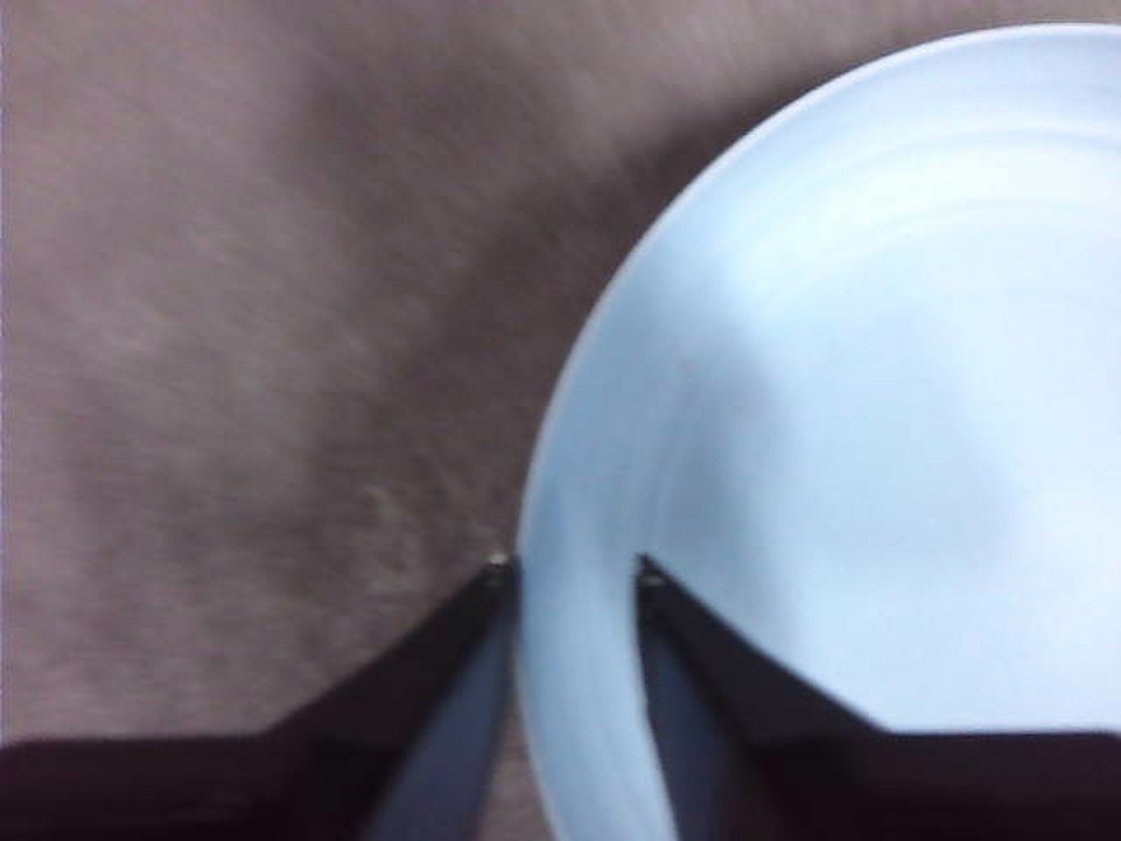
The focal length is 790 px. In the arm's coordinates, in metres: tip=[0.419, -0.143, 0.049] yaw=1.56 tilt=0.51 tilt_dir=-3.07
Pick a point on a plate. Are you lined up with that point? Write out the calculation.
Plate: at (841, 440)
Going straight down, the gripper lands at: (579, 577)
Gap right in the image ≈ 0.057 m
Gap up in the image ≈ 0.029 m
Image right, in the arm's axes = (cos(yaw), sin(yaw)) = (cos(1.56), sin(1.56)) = (0.011, 1.000)
Image up, in the arm's axes = (-sin(yaw), cos(yaw)) = (-1.000, 0.011)
Move = gap right × image right + gap up × image up = 0.057 × (0.011, 1.000) + 0.029 × (-1.000, 0.011) = (-0.028, 0.057) m
Target = tip + move = (0.419, -0.143) + (-0.028, 0.057) = (0.391, -0.086) m
Length of the move = √((-0.028)² + 0.057²) = 0.064 m
Lined up (within 0.02 m)? 0.064 ≥ 0.02, so no
